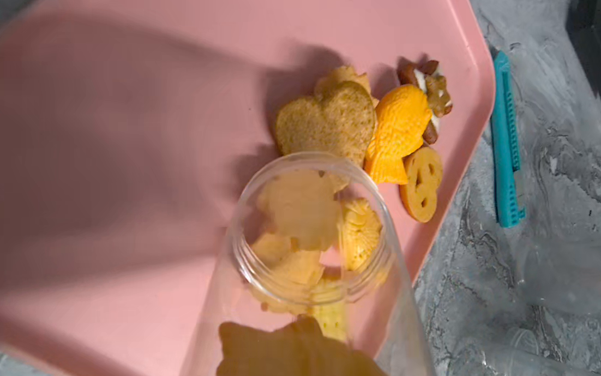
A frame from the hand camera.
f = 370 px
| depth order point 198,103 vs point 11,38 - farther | point 198,103 |
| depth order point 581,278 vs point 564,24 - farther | point 564,24 |
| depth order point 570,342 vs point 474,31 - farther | point 570,342 |
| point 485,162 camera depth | 12 inches |
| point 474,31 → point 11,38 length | 11 inches |
